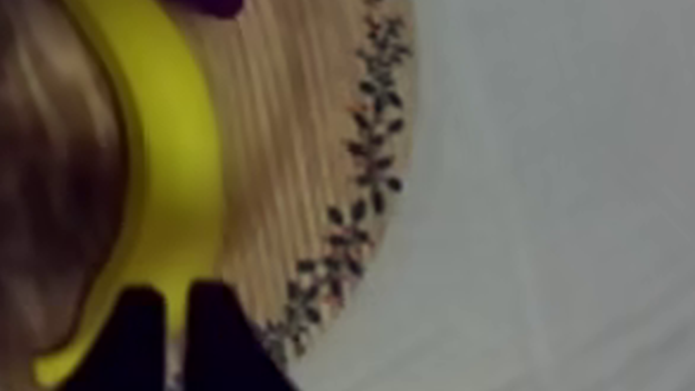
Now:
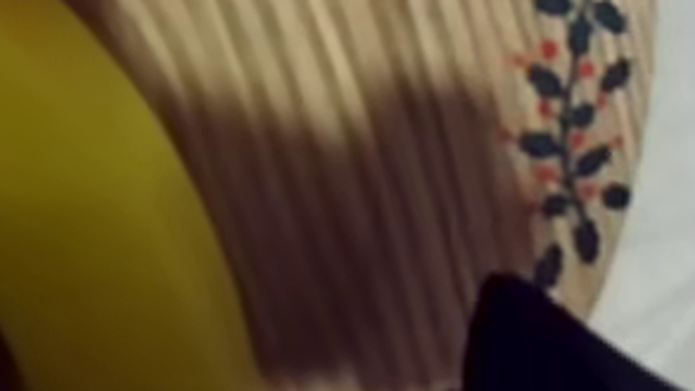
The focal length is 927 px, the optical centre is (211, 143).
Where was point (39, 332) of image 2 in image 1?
[156, 128]
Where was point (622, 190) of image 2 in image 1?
[397, 180]
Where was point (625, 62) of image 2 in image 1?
[400, 119]
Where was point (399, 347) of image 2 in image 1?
[284, 227]
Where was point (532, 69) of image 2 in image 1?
[355, 112]
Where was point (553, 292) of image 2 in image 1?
[361, 222]
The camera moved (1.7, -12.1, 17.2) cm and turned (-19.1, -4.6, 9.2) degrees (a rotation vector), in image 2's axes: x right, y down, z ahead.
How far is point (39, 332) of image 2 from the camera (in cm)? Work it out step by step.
In image 1: (156, 128)
Lens distortion: small
Without the rotation = (156, 128) rotated by (19.1, 4.6, -9.2) degrees = (202, -190)
Disparity in y = -190 − 332 = -522 px
Pixels from centre = -190 − 143 = -333 px
Depth = (focal length × move down − pixels from centre × move ahead) / disparity = (927 × (-12.1) − (-333) × 17.2) / (-522) = (-11216.7 − (-5727.6)) / (-522) = -5489.1 / (-522) = 10.5 cm
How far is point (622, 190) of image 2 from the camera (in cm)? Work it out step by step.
In image 1: (397, 180)
Lens distortion: too large to triangulate
Depth ≈ 15.3 cm
